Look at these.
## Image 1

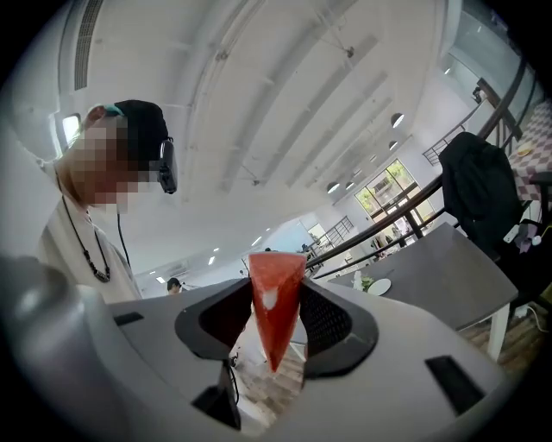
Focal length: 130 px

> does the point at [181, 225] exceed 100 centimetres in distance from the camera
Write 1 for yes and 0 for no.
1
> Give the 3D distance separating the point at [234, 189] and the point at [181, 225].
177 centimetres
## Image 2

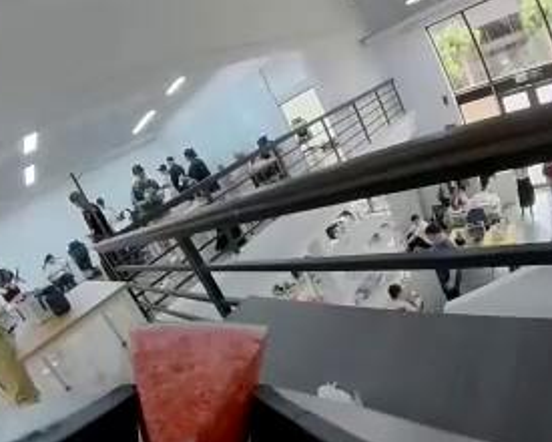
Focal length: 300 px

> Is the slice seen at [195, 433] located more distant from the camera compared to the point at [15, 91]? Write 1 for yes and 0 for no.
0
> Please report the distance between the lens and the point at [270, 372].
54 centimetres
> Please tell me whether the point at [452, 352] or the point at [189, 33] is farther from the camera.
The point at [189, 33]
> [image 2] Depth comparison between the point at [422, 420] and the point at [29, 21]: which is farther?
The point at [29, 21]
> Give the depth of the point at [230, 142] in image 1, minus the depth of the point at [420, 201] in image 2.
-449 centimetres
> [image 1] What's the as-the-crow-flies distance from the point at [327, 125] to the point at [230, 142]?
293 centimetres
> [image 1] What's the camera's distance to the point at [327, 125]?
331 centimetres
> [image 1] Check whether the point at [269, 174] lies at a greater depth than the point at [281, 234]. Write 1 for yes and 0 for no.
0
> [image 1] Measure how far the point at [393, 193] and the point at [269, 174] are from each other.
645 centimetres
